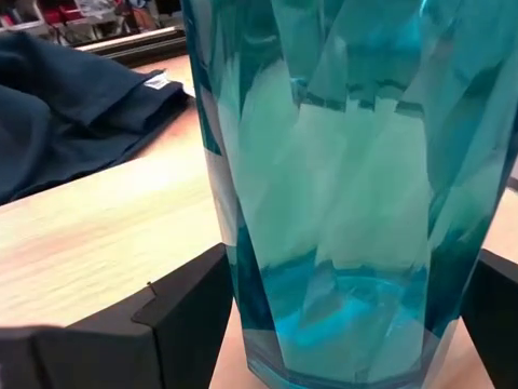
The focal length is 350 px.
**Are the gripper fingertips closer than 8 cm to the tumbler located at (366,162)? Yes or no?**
Yes

